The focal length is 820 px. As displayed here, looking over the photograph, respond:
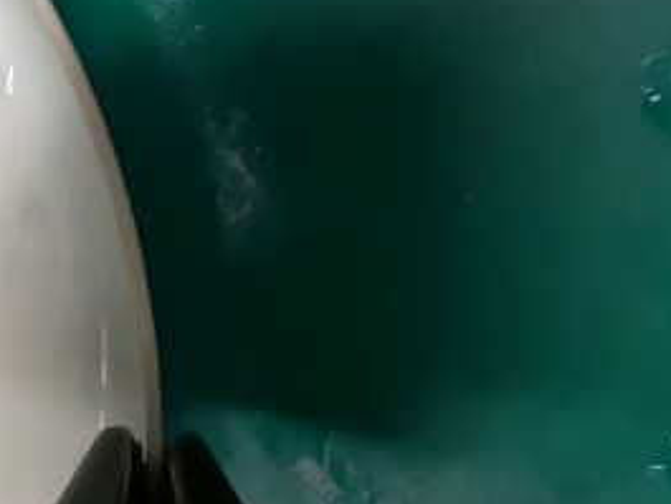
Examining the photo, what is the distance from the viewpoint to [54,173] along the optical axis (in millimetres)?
102

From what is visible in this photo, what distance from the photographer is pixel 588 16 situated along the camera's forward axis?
0.332 ft

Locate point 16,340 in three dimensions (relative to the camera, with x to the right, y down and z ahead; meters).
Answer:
(-0.043, 0.012, 0.106)

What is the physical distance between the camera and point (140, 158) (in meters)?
0.105

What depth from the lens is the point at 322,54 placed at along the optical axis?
0.102 meters

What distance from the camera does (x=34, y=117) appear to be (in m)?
0.101

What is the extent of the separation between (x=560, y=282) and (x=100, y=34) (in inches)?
2.55

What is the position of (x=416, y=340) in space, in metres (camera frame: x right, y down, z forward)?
(0.009, 0.011, 0.110)

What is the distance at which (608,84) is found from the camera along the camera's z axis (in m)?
0.103

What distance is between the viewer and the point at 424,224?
4.19 inches

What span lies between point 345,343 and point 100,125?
4.2 centimetres

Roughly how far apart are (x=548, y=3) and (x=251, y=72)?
1.39 inches

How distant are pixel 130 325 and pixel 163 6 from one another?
4.2 centimetres

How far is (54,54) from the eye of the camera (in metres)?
0.100

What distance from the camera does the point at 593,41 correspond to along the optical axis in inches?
4.01

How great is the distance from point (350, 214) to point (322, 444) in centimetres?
3.1

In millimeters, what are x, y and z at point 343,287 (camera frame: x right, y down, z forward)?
(0, 4, 108)
